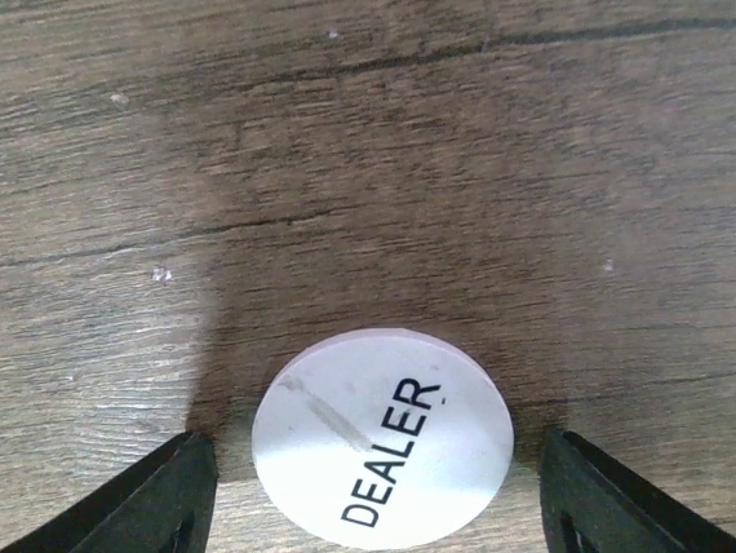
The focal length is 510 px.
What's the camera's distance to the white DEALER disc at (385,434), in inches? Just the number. 3.6
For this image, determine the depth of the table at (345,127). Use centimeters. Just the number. 7.5
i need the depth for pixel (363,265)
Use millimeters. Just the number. 82
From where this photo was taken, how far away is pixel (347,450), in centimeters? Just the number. 9.3
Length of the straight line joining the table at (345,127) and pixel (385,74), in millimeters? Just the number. 9
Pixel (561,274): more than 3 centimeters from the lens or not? yes
